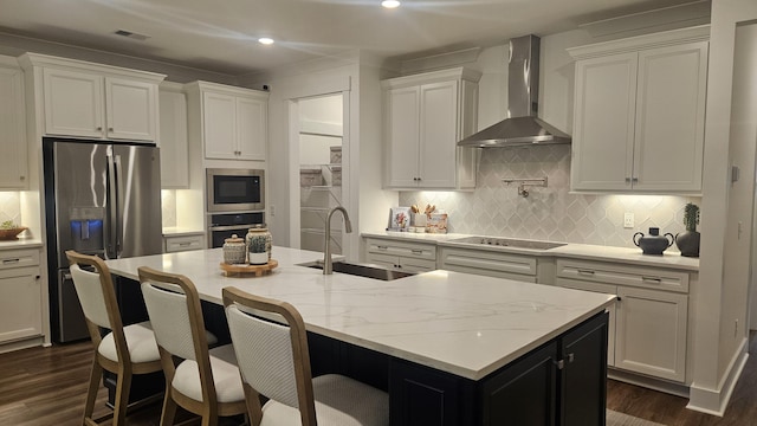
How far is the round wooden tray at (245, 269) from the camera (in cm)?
268.8
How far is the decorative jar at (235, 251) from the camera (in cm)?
275.8
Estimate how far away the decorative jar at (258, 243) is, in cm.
272.5
